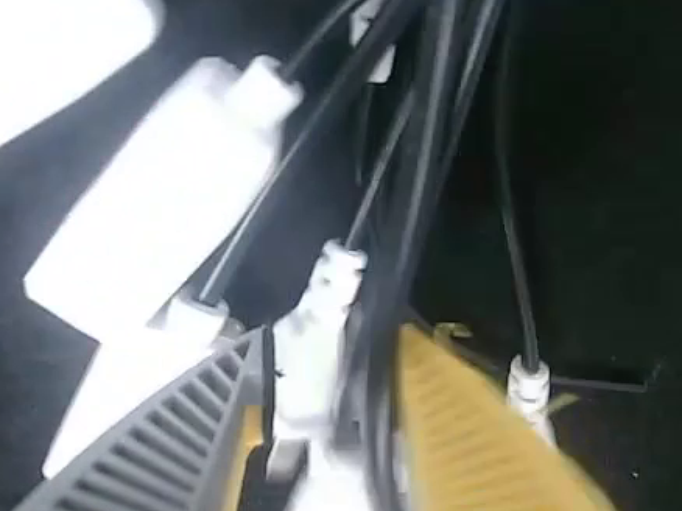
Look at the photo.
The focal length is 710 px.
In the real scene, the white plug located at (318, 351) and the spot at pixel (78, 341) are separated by 6.6 cm, point to point.
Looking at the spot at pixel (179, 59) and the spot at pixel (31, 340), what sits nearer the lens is the spot at pixel (179, 59).
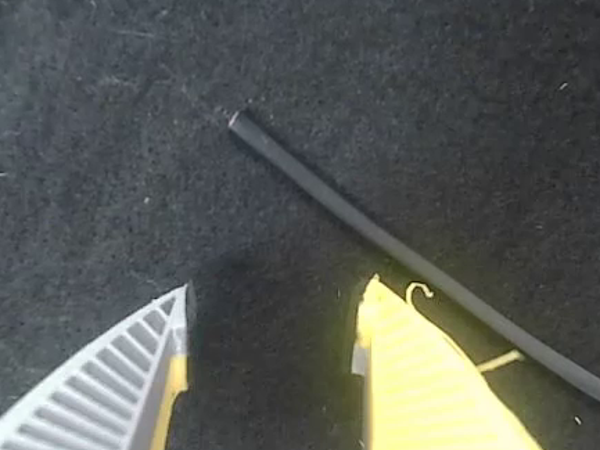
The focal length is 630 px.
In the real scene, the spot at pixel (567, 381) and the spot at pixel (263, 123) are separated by 9.1 cm, point to point.
